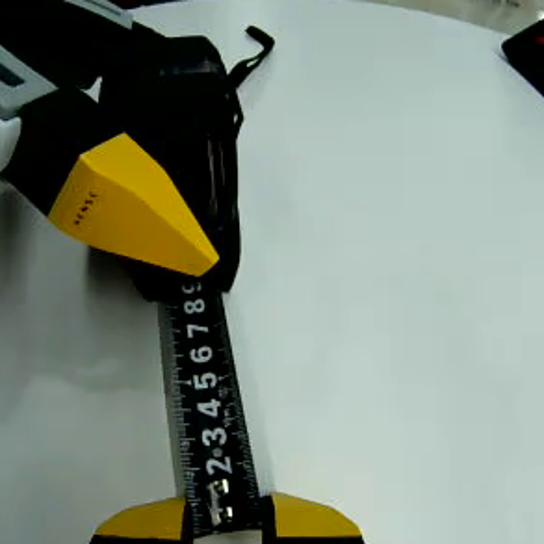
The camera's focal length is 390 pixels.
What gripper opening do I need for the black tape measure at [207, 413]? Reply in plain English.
About 0.023 meters, judging by the image.
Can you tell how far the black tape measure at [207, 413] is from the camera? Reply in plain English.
About 0.118 meters from the camera.
